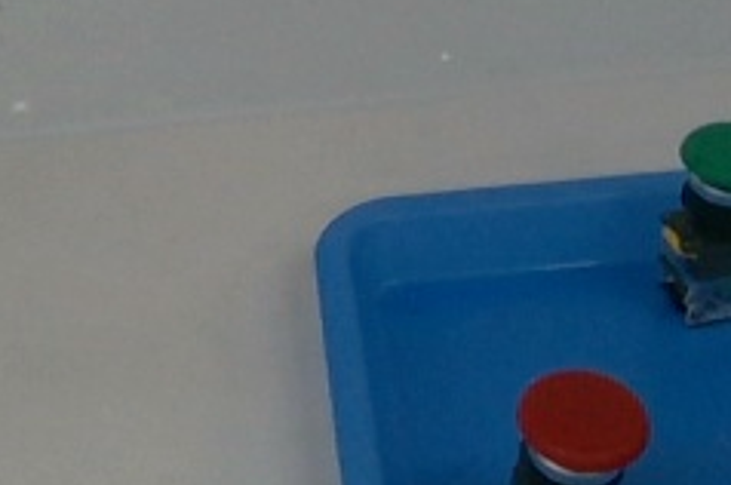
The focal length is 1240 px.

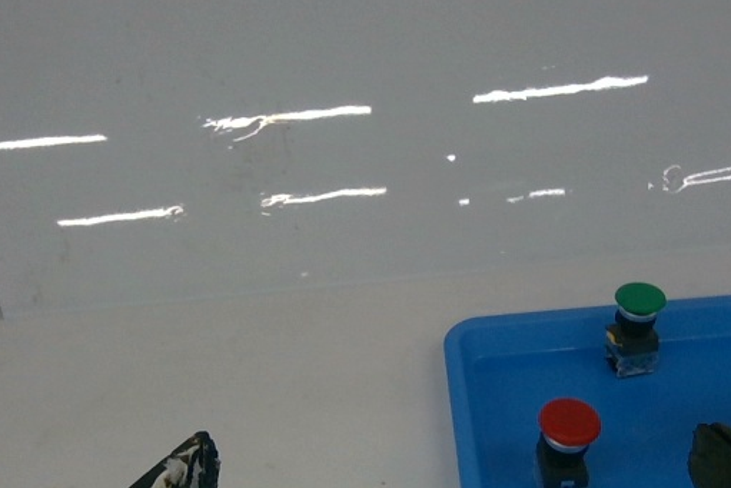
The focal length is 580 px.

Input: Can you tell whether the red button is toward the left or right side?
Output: right
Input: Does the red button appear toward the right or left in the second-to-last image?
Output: right
